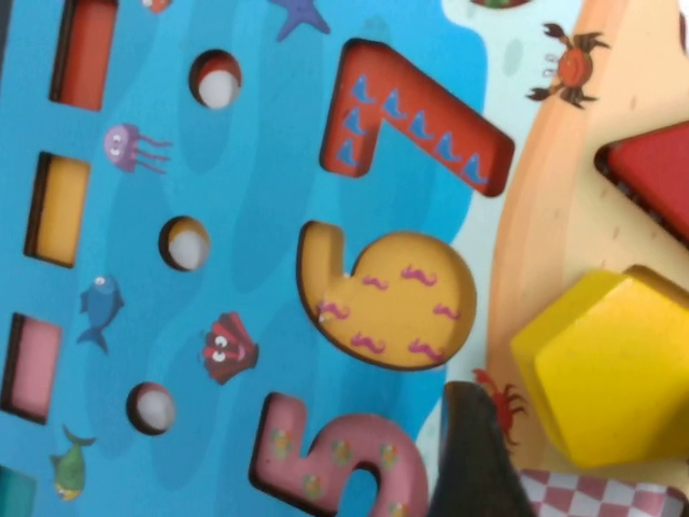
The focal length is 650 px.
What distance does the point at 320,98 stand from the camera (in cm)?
13.1

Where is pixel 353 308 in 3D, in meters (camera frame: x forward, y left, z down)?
(0.133, -0.001, 0.009)

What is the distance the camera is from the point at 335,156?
13.1cm

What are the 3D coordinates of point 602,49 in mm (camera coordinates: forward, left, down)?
(120, -46, -39)

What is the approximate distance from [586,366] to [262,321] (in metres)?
0.06

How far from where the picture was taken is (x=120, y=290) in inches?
5.60

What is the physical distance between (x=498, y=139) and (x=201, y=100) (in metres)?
0.06

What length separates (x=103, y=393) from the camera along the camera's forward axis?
5.71 inches

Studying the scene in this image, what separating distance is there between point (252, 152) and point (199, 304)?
1.33 inches

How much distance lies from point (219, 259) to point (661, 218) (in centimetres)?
8.6

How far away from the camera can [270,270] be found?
135mm

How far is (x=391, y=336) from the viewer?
132 mm

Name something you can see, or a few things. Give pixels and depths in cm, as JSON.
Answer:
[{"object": "red triangle", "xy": [657, 183], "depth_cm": 11.5}]

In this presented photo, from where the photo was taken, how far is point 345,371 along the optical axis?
13.2 centimetres

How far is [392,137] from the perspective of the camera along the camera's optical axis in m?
0.13
